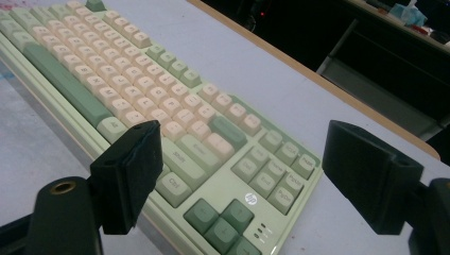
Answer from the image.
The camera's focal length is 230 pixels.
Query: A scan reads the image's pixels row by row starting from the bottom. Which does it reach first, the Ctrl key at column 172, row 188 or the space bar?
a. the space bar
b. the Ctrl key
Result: b. the Ctrl key
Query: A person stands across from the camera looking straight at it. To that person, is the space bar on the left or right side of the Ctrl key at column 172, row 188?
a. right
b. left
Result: a. right
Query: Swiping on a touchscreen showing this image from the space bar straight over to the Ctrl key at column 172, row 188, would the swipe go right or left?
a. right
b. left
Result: a. right
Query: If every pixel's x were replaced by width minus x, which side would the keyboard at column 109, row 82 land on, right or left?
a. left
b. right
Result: b. right
